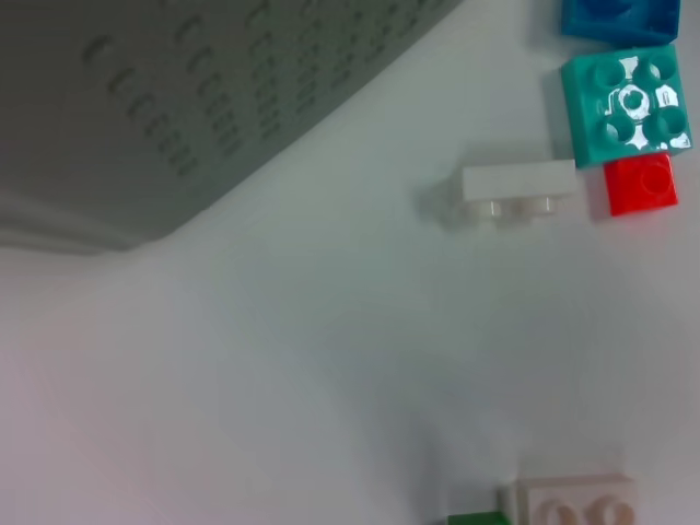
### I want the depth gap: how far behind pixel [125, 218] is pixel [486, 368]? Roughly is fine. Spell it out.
fifty-eight millimetres

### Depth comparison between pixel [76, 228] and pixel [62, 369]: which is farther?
pixel [62, 369]

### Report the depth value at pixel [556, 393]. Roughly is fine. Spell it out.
one hundred ninety-six millimetres

